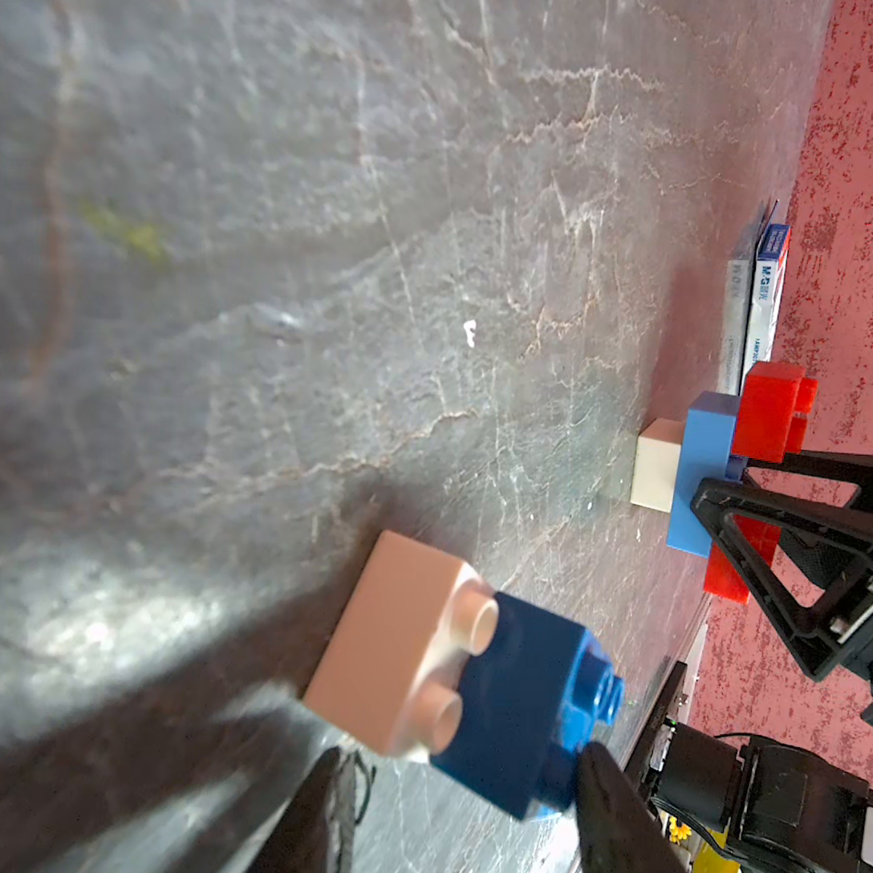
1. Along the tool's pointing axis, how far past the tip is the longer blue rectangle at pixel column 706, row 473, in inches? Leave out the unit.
5.7
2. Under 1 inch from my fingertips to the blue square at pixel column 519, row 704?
Yes.
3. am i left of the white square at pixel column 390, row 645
No.
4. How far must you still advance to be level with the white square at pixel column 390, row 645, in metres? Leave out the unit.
0.007
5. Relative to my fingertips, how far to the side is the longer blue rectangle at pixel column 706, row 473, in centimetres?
right: 10.5
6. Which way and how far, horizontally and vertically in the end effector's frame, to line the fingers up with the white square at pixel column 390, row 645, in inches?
left: 0.5, up: 0.8
